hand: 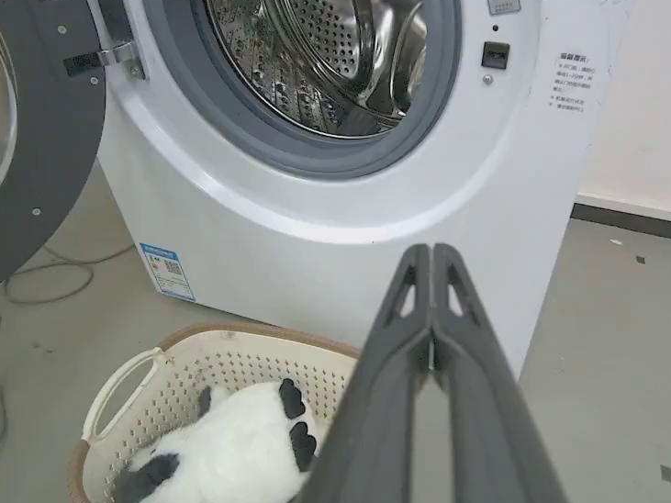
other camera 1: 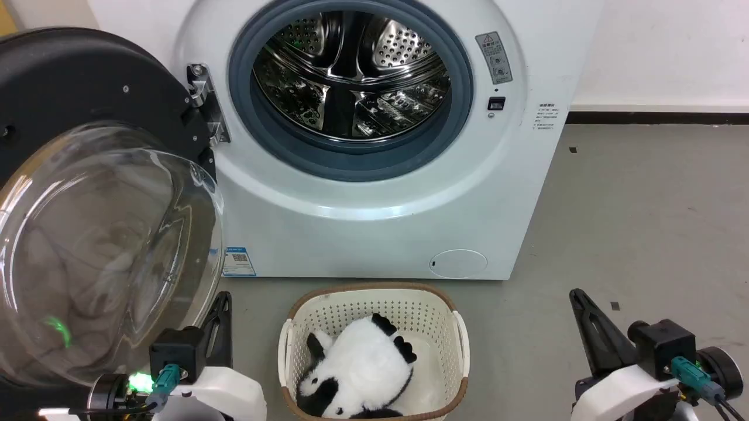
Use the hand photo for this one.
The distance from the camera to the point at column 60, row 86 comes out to 0.50 m.
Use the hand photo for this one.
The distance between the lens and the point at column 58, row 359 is 0.79 m.
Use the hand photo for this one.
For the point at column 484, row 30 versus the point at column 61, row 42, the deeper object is the point at column 61, row 42.
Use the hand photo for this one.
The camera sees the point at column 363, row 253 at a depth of 0.56 m.
